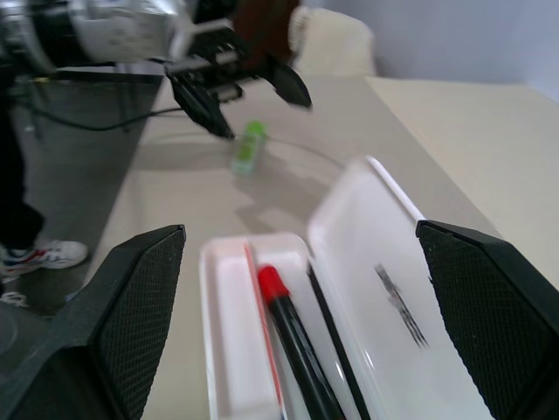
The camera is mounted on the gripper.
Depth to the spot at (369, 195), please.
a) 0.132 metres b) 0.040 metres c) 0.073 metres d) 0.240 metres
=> d
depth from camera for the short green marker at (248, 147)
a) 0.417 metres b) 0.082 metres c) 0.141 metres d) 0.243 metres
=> a
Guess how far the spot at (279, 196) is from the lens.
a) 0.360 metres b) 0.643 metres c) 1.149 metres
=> a
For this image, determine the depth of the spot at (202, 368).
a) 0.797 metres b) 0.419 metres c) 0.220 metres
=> c
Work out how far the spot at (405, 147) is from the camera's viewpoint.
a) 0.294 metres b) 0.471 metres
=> b
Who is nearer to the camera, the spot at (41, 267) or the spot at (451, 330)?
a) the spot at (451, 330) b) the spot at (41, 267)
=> a
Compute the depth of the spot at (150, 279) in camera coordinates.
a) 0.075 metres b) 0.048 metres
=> a
